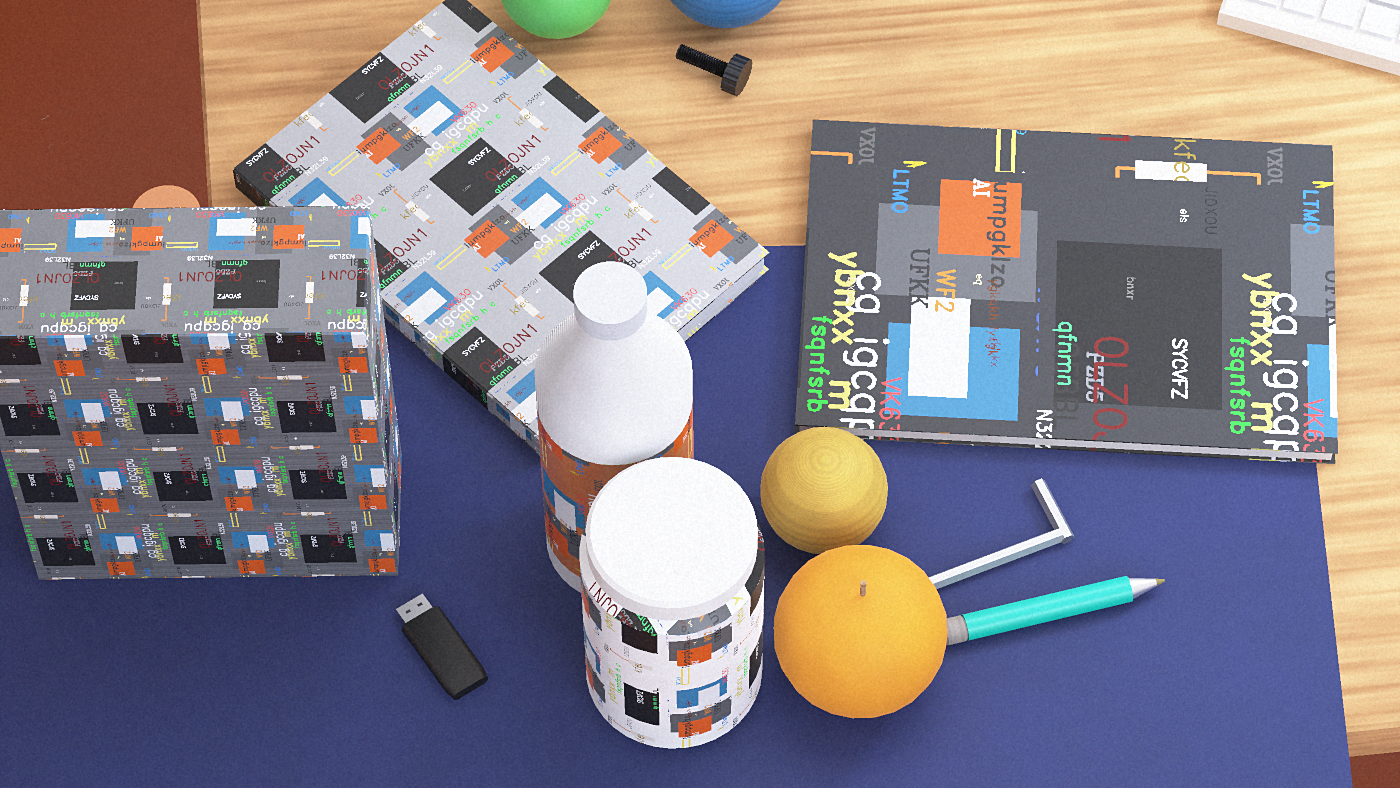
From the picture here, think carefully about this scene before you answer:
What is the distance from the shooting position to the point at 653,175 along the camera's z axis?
1.968 meters

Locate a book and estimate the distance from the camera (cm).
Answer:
(1070,292), 194.1 cm

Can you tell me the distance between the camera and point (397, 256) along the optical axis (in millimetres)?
1945

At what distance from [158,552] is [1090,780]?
422 mm

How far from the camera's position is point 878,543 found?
1.886 meters

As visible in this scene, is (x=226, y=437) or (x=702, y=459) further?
(x=702, y=459)

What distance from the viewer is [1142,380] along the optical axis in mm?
1917

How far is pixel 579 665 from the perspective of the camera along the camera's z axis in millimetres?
1856

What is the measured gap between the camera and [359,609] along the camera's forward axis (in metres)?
1.870

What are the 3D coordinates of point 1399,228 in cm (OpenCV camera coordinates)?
(32.8, -7.8, 197.1)

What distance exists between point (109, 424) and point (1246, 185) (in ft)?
1.828

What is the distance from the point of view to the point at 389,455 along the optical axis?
6.003 ft

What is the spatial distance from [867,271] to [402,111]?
0.235m

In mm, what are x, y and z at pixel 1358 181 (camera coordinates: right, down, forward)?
(311, -100, 1984)

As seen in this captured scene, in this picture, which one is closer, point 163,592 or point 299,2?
point 163,592

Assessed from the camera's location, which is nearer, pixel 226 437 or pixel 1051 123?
pixel 226 437

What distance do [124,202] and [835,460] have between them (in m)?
1.109

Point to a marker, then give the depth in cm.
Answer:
(1047,608), 185.7 cm

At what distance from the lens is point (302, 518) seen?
6.008 ft
